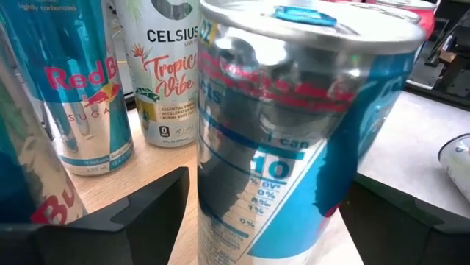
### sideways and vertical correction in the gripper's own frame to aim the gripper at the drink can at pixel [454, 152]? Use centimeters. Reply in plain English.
The in-plane displacement from the gripper axis to the drink can at pixel [454, 152] amounts to 22.6 centimeters to the right and 5.0 centimeters down.

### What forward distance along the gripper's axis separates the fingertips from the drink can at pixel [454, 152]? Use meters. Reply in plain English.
The along-axis distance from the fingertips to the drink can at pixel [454, 152] works out to 0.139 meters.

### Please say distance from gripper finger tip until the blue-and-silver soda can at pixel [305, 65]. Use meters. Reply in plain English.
Right now, the blue-and-silver soda can at pixel [305, 65] is 0.067 meters from the gripper tips.

